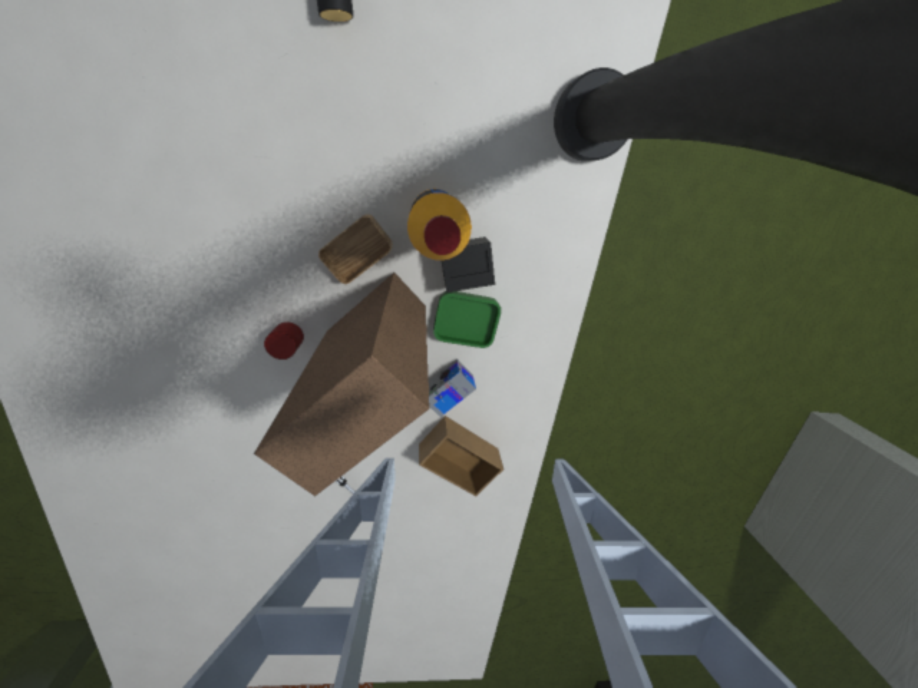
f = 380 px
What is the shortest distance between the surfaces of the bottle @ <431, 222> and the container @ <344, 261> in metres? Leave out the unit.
0.03
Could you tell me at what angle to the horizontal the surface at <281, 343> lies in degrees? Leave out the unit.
1
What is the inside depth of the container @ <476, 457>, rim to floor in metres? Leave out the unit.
0.05
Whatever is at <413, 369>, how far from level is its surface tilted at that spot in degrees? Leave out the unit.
90
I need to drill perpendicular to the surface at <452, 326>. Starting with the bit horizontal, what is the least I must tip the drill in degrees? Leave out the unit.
90
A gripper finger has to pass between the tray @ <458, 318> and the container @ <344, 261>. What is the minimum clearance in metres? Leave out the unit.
0.09
